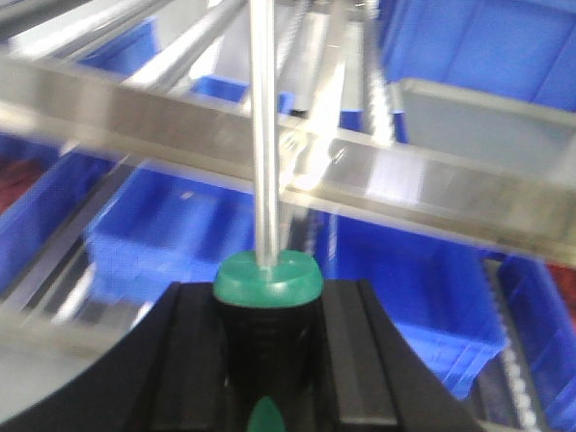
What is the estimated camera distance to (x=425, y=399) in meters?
0.076

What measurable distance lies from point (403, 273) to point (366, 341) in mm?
1083

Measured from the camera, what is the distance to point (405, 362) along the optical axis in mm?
86

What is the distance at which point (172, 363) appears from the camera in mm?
85

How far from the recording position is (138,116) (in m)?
0.516

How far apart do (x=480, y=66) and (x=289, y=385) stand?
720 millimetres

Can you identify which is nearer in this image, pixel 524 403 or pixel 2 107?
pixel 2 107

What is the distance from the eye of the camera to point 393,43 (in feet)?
2.293

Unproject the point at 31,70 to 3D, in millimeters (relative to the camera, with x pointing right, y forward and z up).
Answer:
(-279, 505, 158)

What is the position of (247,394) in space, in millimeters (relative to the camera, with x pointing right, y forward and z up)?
(-9, 102, -37)

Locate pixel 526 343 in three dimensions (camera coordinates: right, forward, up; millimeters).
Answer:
(487, 1015, -261)

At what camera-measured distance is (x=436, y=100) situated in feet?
2.381

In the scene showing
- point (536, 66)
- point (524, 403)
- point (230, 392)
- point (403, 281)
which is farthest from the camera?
point (403, 281)

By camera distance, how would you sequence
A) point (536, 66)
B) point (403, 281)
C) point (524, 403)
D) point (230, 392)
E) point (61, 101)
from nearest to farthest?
point (230, 392) → point (61, 101) → point (536, 66) → point (524, 403) → point (403, 281)

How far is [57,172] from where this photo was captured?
989 mm

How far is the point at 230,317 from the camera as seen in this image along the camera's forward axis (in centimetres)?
9.8

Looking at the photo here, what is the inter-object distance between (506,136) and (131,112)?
502 mm

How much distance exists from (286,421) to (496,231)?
1.601 feet

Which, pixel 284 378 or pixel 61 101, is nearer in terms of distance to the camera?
pixel 284 378

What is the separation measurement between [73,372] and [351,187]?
712 mm

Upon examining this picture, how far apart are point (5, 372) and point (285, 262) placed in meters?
1.055

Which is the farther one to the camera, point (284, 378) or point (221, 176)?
point (221, 176)

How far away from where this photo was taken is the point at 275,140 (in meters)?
0.102
